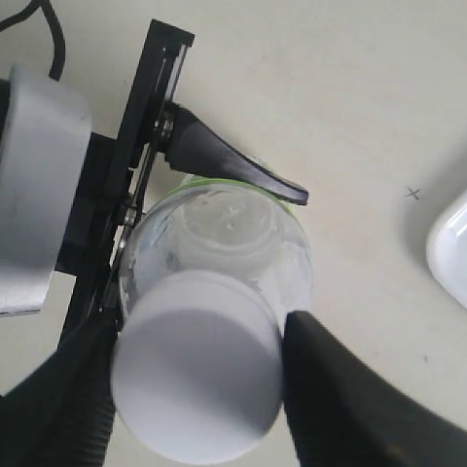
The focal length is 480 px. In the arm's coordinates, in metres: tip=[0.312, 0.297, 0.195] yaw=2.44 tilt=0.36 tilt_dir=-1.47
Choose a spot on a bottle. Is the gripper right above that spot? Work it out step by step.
Bottle: at (202, 370)
Spot straight below the gripper: (202, 349)
Gap right in the image ≈ 0.003 m
Gap up in the image ≈ 0.003 m
Image right, in the arm's axes = (cos(yaw), sin(yaw)) = (cos(2.44), sin(2.44)) = (-0.764, 0.645)
Image up, in the arm's axes = (-sin(yaw), cos(yaw)) = (-0.645, -0.764)
Move = gap right * image right + gap up * image up = 0.003 * (-0.764, 0.645) + 0.003 * (-0.645, -0.764) = (-0.004, 0.000) m
Target = tip + move = (0.312, 0.297) + (-0.004, 0.000) = (0.308, 0.297) m
Distance to move = sqrt((-0.004)^2 + 0.000^2) = 0.004 m
Lined up (within 0.02 m)? 0.004 < 0.02, so yes
